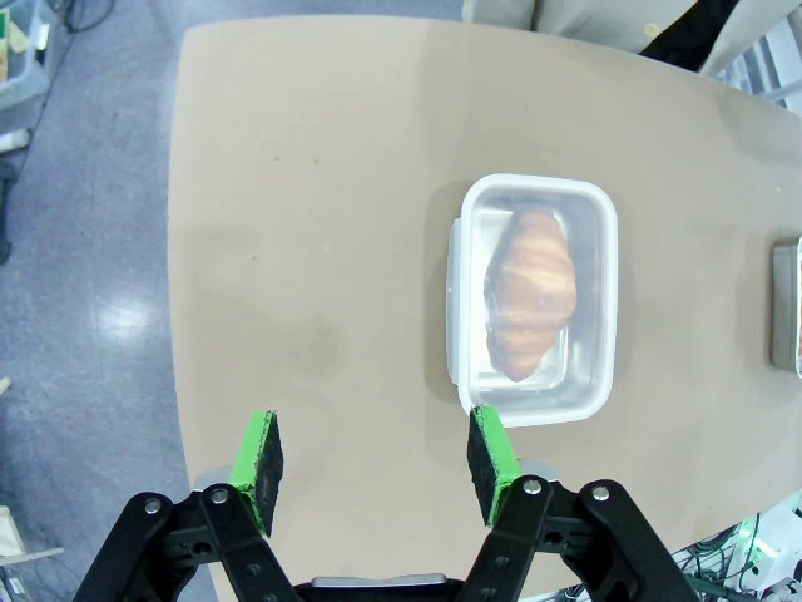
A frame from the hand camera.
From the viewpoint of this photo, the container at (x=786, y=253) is 0.408 meters away.
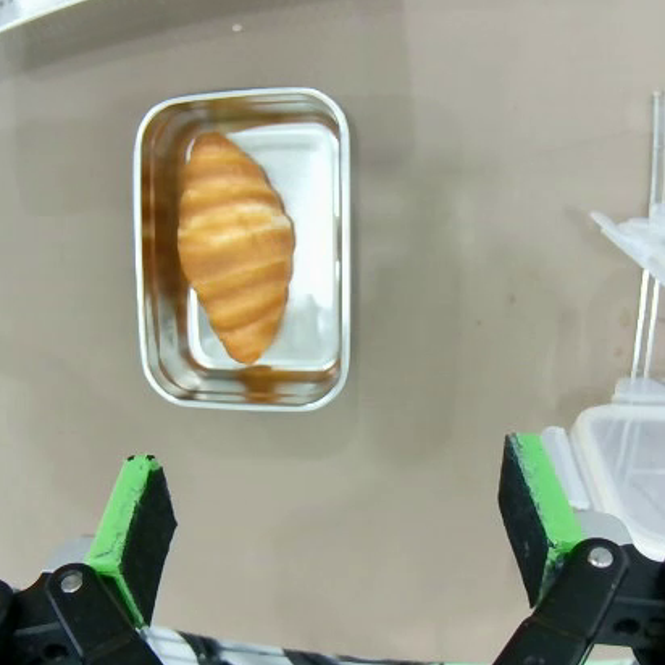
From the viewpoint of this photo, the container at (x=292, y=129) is 0.365 meters away.
